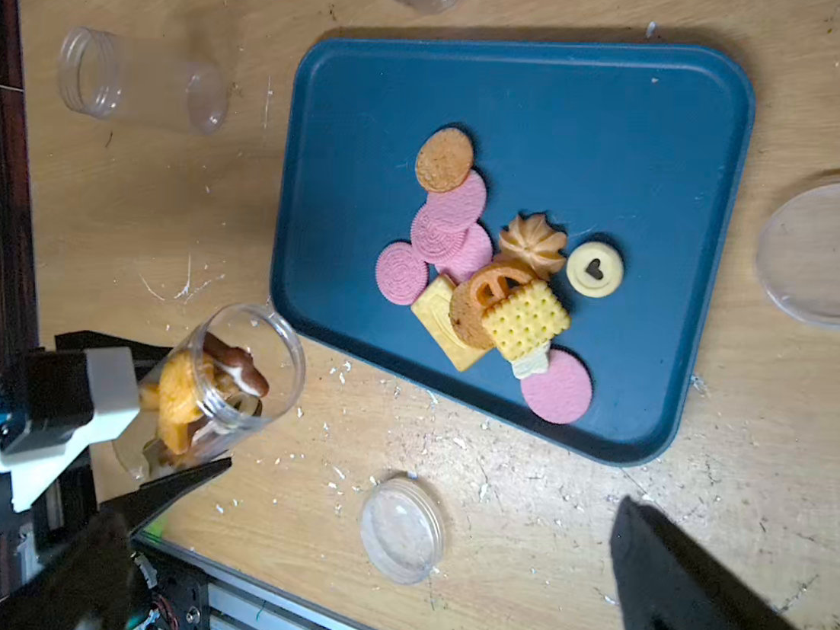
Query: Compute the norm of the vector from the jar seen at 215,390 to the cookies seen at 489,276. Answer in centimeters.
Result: Close to 17.1 cm.
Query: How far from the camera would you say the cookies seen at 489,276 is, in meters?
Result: About 0.316 m from the camera.
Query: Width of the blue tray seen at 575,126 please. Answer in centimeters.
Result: Close to 30.7 cm.
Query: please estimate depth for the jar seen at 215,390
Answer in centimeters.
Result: Its depth is about 26.1 cm.
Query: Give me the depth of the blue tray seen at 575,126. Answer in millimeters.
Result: Maybe 305 mm.
